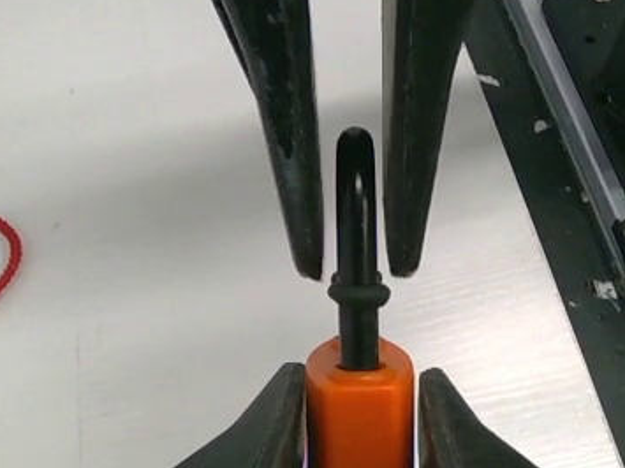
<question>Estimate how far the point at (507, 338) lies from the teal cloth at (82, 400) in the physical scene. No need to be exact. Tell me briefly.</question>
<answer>There isn't a teal cloth in this view.</answer>
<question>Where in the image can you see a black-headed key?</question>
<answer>I don't see a black-headed key.</answer>
<question>Which is at less depth: the black shackle or the point at (599, 29)? Tell me briefly.</question>
<answer>The black shackle is in front.</answer>
